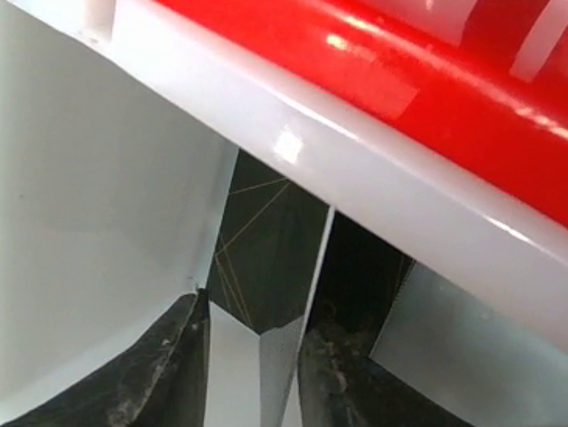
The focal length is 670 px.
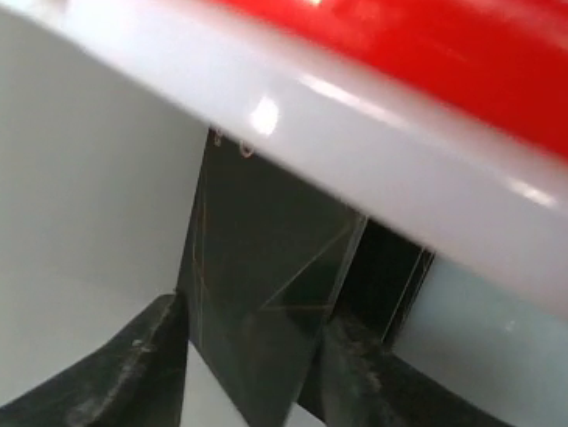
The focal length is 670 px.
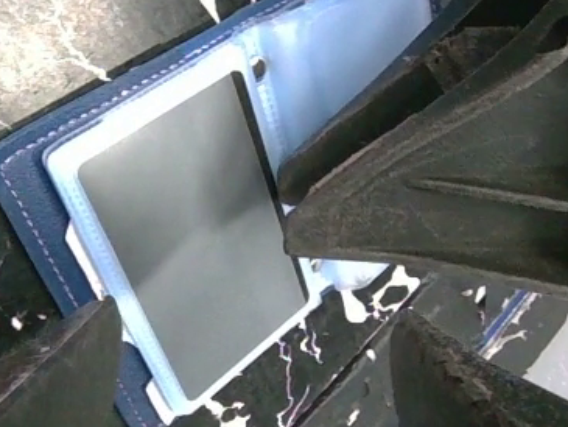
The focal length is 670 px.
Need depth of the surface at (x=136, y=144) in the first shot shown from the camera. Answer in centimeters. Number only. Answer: 14
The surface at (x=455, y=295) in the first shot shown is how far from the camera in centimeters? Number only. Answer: 16
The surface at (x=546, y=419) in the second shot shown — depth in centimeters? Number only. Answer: 14
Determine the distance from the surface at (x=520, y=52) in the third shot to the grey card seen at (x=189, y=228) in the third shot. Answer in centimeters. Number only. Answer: 9
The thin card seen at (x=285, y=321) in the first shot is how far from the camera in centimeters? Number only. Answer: 18
